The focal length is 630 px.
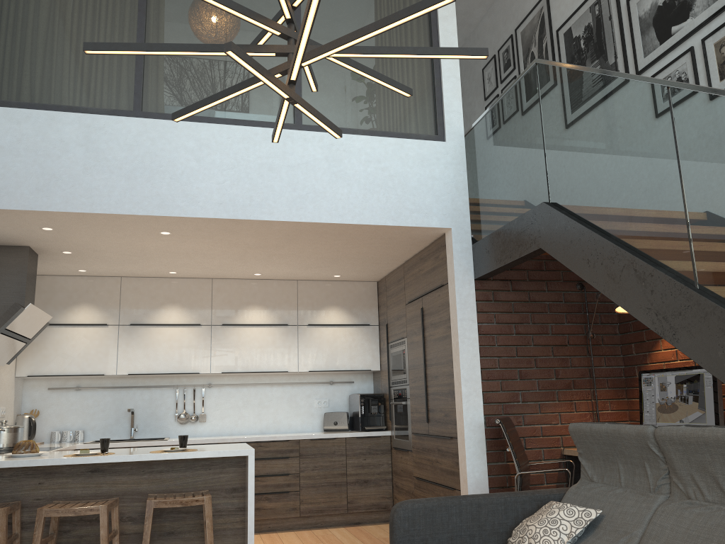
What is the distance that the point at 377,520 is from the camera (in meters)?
5.99

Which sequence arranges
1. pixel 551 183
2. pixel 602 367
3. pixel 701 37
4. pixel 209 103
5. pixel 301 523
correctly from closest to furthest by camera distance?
pixel 209 103
pixel 551 183
pixel 701 37
pixel 602 367
pixel 301 523

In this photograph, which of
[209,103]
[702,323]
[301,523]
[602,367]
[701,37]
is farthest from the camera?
[301,523]

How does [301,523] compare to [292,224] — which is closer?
[292,224]

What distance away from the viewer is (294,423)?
21.4ft

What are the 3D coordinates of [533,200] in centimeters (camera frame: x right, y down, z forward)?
(109, -46, 399)

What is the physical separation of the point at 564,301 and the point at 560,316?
5.3 inches

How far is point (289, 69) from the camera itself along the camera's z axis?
1859mm

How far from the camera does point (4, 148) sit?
4087 millimetres

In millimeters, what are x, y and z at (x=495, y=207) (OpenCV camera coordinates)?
(956, -459, 4498)

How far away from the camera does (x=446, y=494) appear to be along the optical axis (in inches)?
187

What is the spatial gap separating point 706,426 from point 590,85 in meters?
1.91

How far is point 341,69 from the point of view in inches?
192

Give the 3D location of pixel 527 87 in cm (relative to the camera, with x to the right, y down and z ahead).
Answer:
(108, -120, 409)

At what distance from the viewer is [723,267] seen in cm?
252

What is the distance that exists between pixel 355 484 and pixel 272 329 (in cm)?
172

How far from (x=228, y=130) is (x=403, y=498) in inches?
141

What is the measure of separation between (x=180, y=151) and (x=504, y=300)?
8.53ft

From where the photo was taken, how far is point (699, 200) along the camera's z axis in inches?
105

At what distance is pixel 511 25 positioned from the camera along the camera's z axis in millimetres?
6794

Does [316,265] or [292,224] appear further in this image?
[316,265]

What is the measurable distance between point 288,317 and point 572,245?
356 centimetres

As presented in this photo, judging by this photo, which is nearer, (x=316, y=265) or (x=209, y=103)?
(x=209, y=103)
